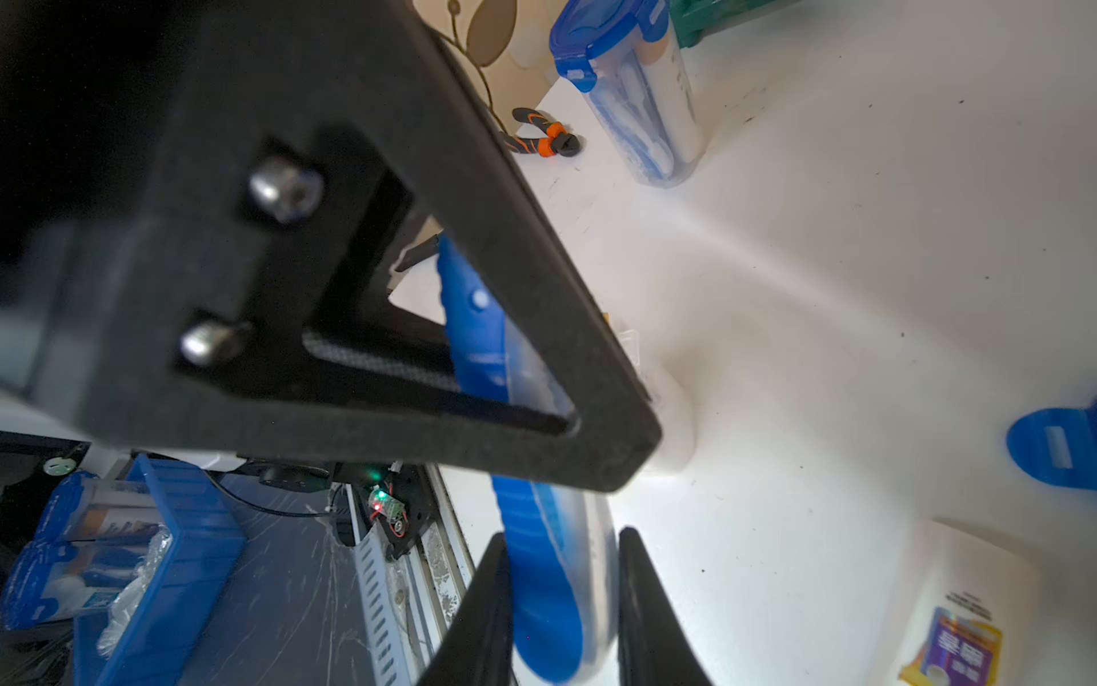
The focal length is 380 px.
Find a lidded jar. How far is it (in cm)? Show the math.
Position in the image: (635, 90)
Edges: (587, 101), (687, 77)
Span in the image = sqrt((687 - 587)^2 + (101 - 77)^2) = 103 px
Real span: about 8.1 cm
Distance from the camera = focal length * real span / span in the image = 380 * 8.1 / 103 = 29.9 cm
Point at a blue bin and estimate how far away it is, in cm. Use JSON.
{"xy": [149, 535], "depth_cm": 57.1}
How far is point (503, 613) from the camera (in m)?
0.08
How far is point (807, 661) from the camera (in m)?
0.19
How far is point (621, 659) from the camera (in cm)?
8.9
